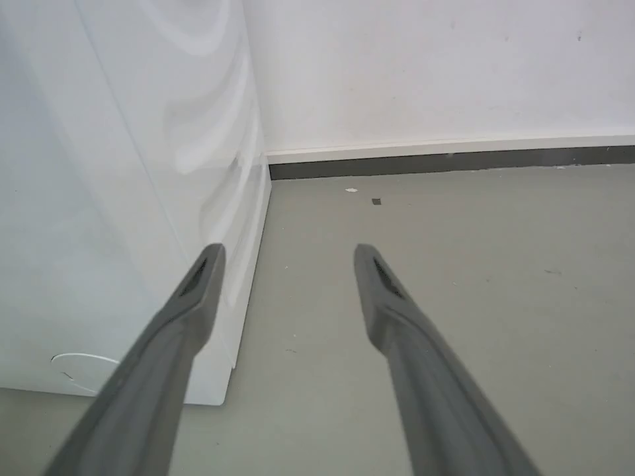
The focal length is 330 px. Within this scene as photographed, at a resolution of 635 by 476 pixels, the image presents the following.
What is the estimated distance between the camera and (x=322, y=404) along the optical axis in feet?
1.280

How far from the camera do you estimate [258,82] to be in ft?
1.993

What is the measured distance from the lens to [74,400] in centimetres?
38.6

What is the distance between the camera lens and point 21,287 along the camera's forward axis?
21.1 cm

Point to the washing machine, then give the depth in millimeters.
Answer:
[27, 166], 144 millimeters

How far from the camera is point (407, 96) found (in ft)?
2.073

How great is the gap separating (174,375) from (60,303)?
22.8 centimetres

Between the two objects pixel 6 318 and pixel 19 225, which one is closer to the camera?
pixel 19 225

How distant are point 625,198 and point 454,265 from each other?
385 millimetres

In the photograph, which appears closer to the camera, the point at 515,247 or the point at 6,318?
the point at 6,318

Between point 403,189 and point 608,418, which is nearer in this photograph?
point 608,418

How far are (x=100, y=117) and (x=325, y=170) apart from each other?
59.4 centimetres

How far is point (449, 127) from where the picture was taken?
2.214 ft

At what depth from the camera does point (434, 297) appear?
50.1 cm

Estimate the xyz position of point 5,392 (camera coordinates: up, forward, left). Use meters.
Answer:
(-0.214, 0.392, 0.428)

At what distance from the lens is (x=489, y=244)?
57.6 centimetres

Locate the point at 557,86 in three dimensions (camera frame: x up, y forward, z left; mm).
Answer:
(278, 626, -440)

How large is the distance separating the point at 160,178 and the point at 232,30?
12.82 inches
